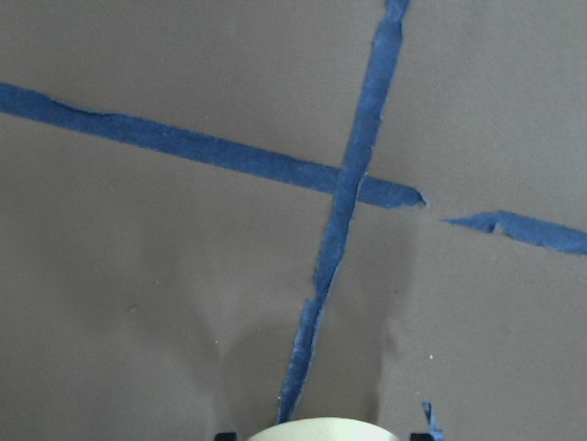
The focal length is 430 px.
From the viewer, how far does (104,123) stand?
15.1 cm

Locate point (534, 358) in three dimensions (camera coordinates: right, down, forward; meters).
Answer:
(0.102, 0.058, 0.181)

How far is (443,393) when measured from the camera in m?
0.181

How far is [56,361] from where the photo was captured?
6.59 inches

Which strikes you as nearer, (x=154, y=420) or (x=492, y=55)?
(x=492, y=55)

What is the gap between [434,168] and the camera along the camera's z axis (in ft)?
0.530

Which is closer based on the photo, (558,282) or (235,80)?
(235,80)

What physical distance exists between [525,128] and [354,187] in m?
0.068

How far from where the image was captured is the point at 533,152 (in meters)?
0.163

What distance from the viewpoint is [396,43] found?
152mm

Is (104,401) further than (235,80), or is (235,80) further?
(104,401)

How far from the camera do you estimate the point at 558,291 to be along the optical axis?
175mm

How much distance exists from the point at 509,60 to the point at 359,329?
11.6 centimetres

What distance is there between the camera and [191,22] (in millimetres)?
146

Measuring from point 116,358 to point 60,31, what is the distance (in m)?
0.121

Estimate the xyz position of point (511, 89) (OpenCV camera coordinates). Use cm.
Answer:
(8.0, -4.9, 15.8)

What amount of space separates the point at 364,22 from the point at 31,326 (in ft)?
0.551

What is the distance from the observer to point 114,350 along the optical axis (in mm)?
168

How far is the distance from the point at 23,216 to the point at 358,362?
5.49 inches

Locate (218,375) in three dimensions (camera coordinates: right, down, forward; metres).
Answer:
(-0.030, 0.061, 0.172)

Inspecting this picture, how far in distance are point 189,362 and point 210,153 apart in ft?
0.272
